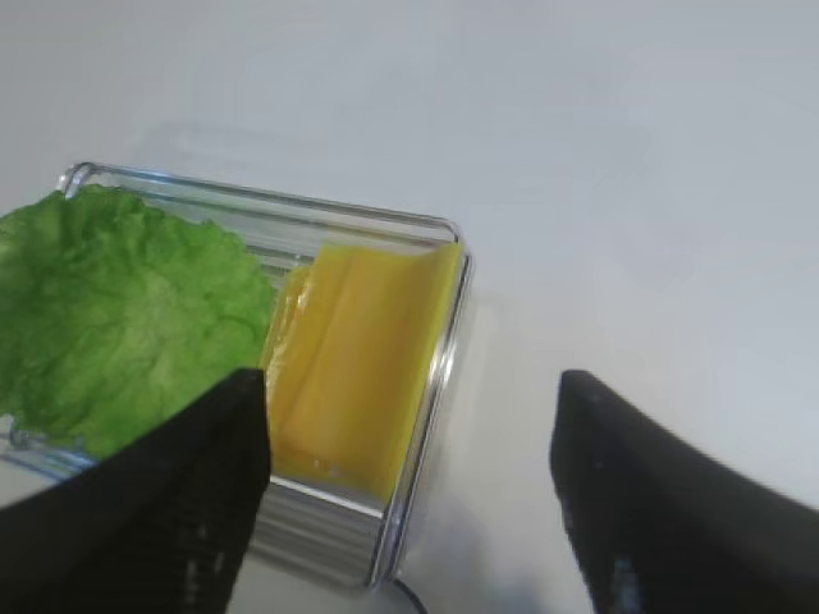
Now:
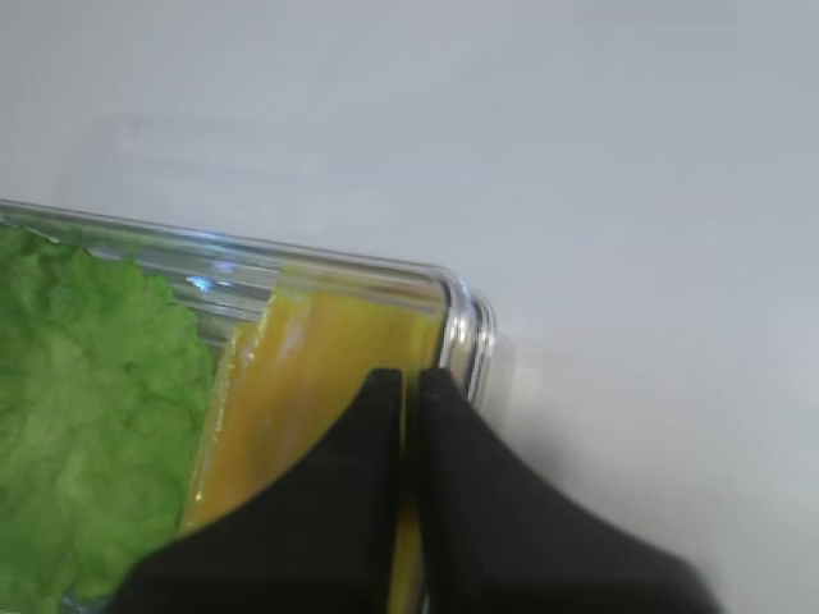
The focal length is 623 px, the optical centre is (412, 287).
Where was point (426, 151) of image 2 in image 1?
[424, 165]
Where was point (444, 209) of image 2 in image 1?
[435, 204]
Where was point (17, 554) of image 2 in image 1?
[115, 425]
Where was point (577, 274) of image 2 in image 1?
[523, 250]
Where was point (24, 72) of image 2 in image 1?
[90, 78]
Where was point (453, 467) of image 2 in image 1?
on the gripper
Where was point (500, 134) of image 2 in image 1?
[476, 158]
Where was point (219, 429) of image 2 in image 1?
[280, 336]
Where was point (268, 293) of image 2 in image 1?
[313, 250]
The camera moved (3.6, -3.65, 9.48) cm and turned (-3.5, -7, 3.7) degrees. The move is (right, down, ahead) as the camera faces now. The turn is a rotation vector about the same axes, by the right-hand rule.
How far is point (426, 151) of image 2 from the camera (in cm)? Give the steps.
Match in image 1: (424, 165)
Lens distortion: small
Without the rotation = (424, 165) rotated by (3.5, 7, -3.7) degrees = (492, 121)
Disparity in x = 492 - 426 = 66 px
Pixels from centre = 492 - 412 = 80 px
Depth = (focal length × move right - pixels from centre × move ahead) / disparity = (623 × 3.6 - 80 × 9.48) / 66 = (2242.8 - 758.4) / 66 = 1484.4 / 66 = 22.5 cm
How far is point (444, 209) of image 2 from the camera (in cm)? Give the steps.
Match in image 1: (435, 204)
Lens distortion: small
Without the rotation = (435, 204) rotated by (3.5, 7, -3.7) degrees = (506, 160)
Disparity in x = 506 - 444 = 62 px
Pixels from centre = 506 - 412 = 94 px
Depth = (focal length × move right - pixels from centre × move ahead) / disparity = (623 × 3.6 - 94 × 9.48) / 62 = (2242.8 - 891.12) / 62 = 1351.68 / 62 = 21.8 cm
